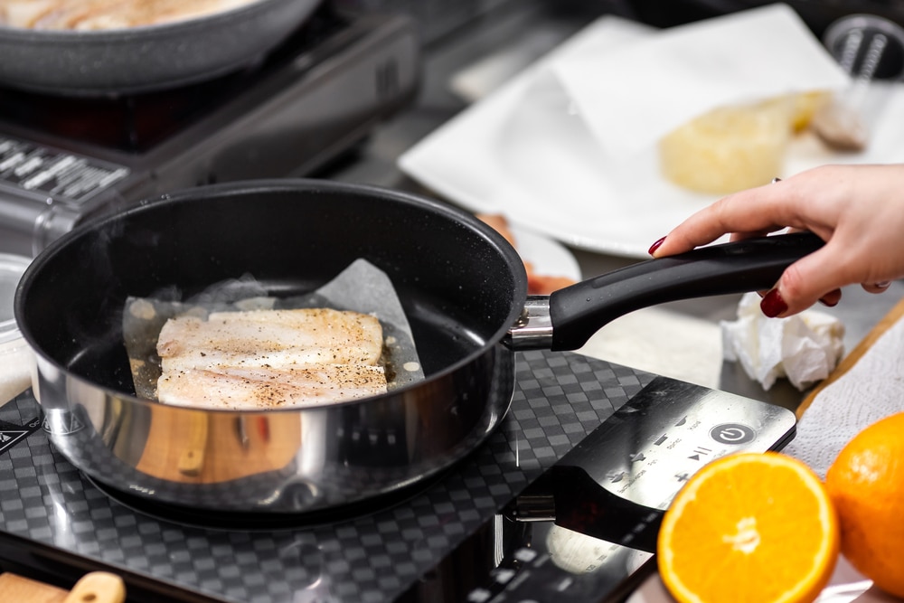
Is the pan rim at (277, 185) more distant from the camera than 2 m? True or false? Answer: false
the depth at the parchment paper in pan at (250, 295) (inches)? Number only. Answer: 33.6
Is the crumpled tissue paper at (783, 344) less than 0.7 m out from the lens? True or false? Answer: false
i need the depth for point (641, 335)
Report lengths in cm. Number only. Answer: 93.8
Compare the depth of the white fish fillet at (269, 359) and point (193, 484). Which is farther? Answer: white fish fillet at (269, 359)
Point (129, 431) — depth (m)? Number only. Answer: 0.671
